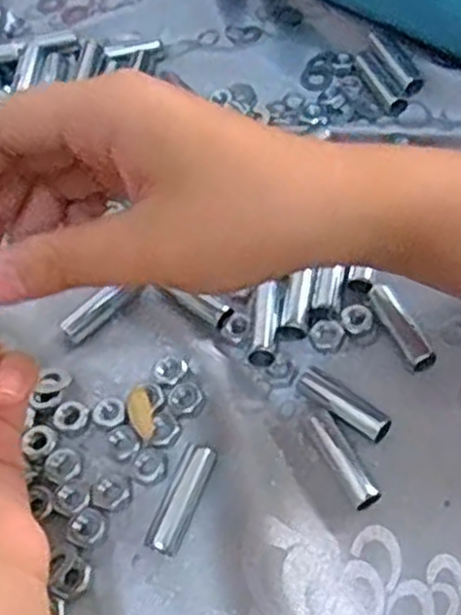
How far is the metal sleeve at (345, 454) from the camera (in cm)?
28.6
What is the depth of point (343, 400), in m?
0.294
